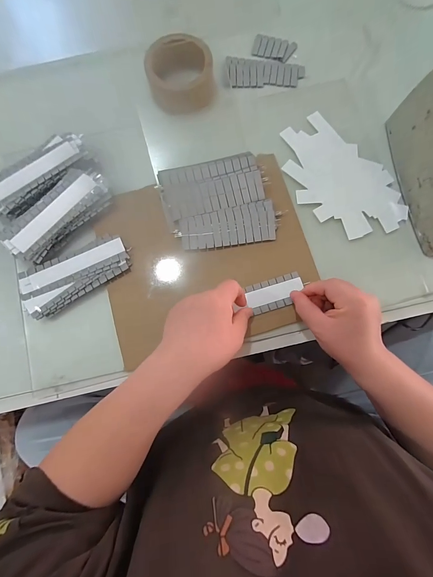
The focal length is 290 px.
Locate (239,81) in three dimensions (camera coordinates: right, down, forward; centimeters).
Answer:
(3.7, -32.1, 45.6)

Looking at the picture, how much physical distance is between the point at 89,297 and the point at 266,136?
34.0 cm

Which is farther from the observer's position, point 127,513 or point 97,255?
point 97,255

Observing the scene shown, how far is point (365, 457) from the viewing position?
0.869 feet

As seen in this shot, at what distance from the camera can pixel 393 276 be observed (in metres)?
0.40

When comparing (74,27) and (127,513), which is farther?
(74,27)

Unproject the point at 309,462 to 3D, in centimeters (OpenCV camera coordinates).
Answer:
(8.6, 16.1, 27.1)

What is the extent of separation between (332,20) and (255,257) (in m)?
0.47

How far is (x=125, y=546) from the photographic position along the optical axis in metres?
0.23

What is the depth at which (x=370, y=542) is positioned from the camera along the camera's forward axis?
8.01 inches

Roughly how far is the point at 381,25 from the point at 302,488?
0.68 metres

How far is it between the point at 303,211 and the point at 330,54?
0.34 meters

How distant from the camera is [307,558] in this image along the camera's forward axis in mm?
205

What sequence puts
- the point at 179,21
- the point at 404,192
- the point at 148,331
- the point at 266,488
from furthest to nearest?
the point at 179,21 > the point at 404,192 > the point at 148,331 > the point at 266,488

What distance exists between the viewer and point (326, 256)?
0.40 metres

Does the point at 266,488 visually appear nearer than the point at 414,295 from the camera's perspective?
Yes

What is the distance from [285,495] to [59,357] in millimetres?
301

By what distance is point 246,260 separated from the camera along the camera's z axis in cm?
39.4

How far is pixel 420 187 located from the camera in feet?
1.26

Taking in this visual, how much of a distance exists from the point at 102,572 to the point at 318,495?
0.17 m

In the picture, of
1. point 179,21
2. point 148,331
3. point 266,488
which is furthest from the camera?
point 179,21

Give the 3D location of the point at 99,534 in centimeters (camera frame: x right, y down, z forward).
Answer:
(-9.6, 20.3, 24.2)

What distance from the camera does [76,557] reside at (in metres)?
0.22
